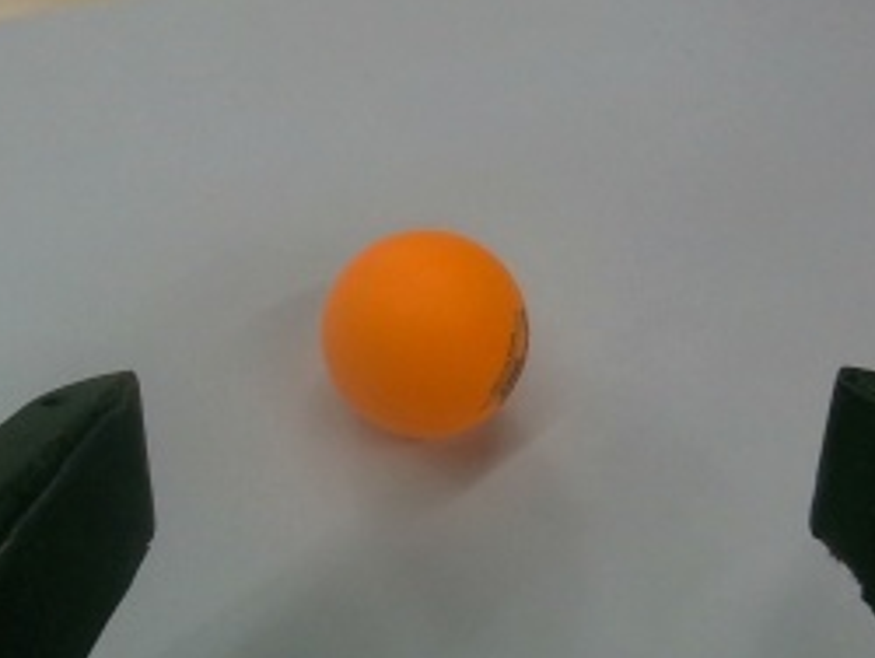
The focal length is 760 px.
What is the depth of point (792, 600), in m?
0.14
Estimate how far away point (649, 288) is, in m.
0.19
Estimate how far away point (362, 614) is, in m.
0.13
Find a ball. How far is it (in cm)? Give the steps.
Pixel: (425, 337)
Opposite edges: (425, 232), (425, 439)
Span in pixels = 439 - 232 = 207 px
Real span ≈ 3.8 cm
Distance = focal length × real span / span in pixels = 760 × 3.8 / 207 = 14.0 cm
